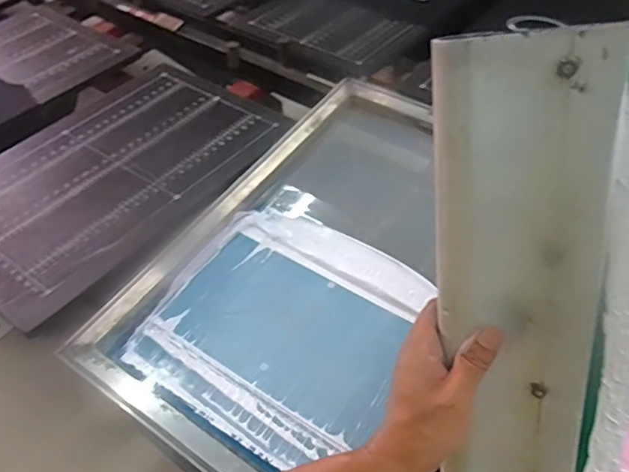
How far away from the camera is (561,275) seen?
1.046 ft

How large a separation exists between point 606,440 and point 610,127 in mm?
214

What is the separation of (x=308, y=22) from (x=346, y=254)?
780 millimetres

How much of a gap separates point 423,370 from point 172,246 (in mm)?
531

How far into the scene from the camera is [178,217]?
2.953 ft

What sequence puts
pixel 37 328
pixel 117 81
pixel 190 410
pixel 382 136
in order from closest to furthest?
pixel 190 410
pixel 37 328
pixel 382 136
pixel 117 81

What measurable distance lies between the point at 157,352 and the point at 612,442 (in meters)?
0.545

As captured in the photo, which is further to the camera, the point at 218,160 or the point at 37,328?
the point at 218,160

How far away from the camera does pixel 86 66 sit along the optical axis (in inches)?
48.13

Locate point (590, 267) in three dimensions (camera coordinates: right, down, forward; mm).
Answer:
(163, 19, 311)

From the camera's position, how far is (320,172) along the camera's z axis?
2.940ft

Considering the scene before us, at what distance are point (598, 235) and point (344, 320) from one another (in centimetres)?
43.4

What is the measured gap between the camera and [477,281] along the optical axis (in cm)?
34.1

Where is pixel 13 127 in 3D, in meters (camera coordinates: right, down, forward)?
(-0.567, -0.200, 1.067)

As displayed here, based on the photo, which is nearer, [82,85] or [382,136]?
[382,136]

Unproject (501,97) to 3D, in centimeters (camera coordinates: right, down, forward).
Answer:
(10.1, -7.4, 29.2)

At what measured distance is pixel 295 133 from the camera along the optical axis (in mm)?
909

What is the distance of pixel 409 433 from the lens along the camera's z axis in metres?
0.340

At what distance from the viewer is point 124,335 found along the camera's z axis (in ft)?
2.374

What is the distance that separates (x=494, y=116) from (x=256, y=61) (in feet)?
3.086

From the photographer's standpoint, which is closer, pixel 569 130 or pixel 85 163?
pixel 569 130

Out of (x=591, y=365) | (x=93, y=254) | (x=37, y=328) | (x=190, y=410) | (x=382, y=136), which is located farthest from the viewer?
(x=382, y=136)

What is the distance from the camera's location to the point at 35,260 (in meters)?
0.833
